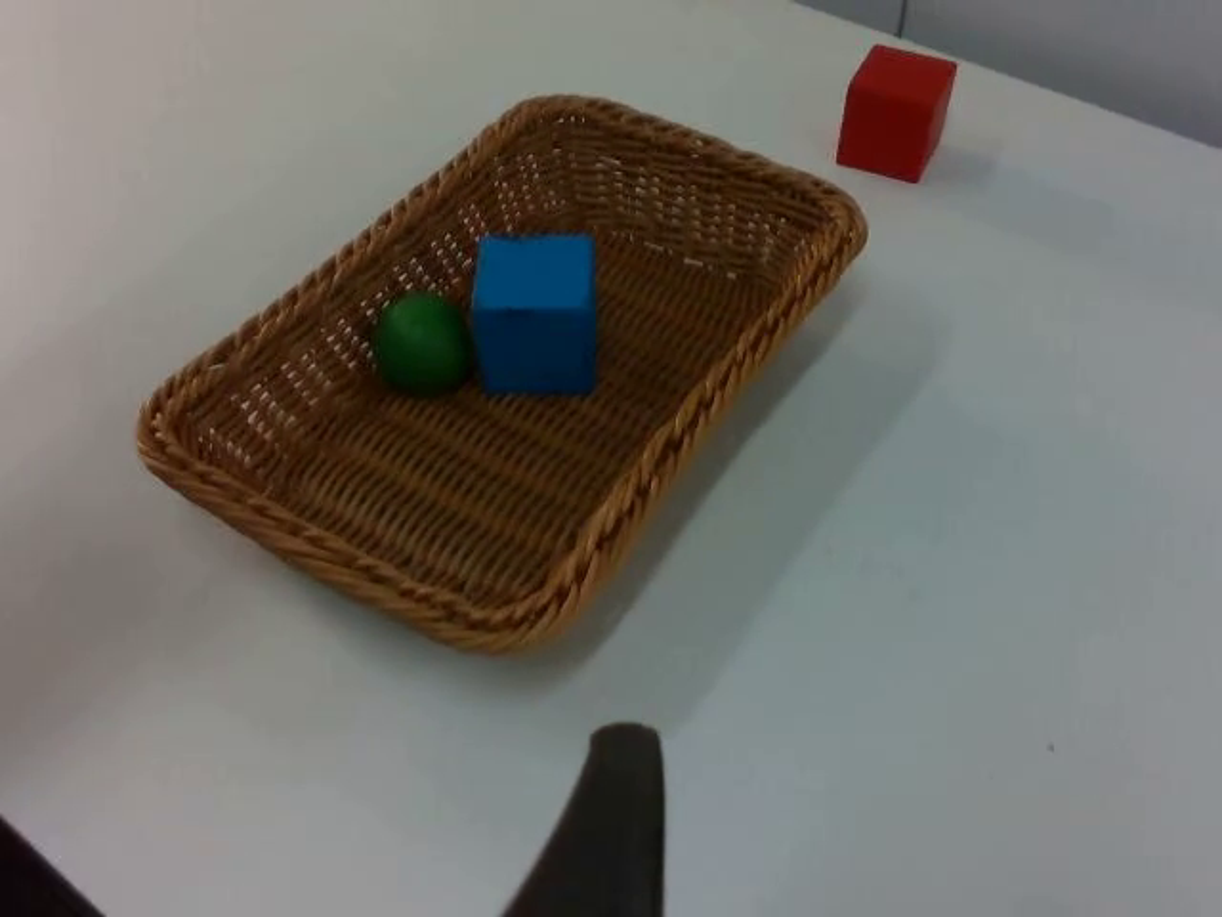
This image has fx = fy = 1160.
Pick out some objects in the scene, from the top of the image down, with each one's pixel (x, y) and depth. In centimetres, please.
1. red cube: [898, 100], 62.6 cm
2. blue cube: [533, 308], 48.4 cm
3. green ball: [422, 344], 50.3 cm
4. brown wicker basket: [472, 520], 48.0 cm

